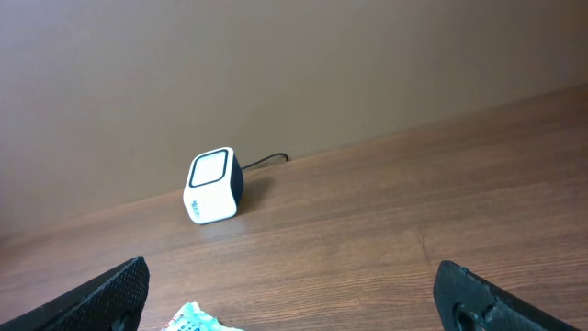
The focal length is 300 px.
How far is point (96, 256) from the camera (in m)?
0.55
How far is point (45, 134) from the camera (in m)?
0.67
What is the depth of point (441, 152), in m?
0.48
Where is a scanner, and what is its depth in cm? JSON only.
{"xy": [213, 187], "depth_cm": 50.0}
